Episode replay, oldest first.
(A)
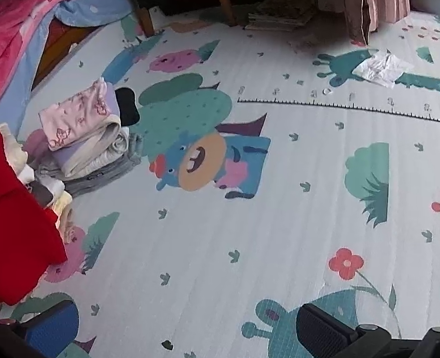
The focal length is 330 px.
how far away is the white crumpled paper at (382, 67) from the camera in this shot 33 inches
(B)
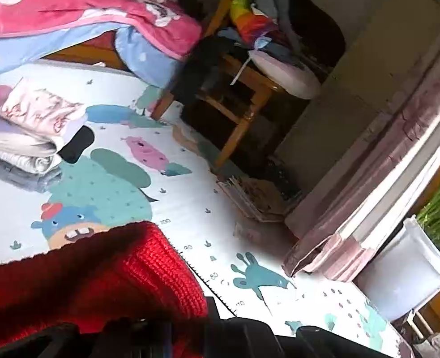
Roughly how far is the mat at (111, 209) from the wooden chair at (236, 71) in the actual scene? 28 inches
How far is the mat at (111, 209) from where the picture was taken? 32 inches
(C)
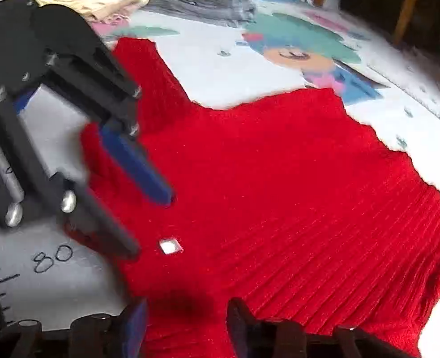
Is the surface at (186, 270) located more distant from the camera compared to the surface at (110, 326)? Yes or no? Yes
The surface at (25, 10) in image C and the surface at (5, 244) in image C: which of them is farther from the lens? The surface at (5, 244) in image C
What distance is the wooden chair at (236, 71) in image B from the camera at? 47 inches
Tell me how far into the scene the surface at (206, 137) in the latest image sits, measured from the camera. 12 inches
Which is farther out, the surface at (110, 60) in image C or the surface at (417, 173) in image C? The surface at (417, 173) in image C
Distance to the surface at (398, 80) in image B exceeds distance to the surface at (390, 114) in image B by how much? 14 inches
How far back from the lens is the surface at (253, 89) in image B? 47 inches
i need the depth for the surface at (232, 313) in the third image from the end 21 inches
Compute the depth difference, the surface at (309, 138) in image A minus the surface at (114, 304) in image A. 6 inches
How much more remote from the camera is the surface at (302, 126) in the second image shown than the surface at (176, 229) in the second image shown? 25 inches
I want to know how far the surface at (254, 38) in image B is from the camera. 45 inches
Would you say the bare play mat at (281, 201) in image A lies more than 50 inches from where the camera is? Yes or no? No
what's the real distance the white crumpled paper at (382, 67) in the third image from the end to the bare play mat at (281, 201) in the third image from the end 22 inches
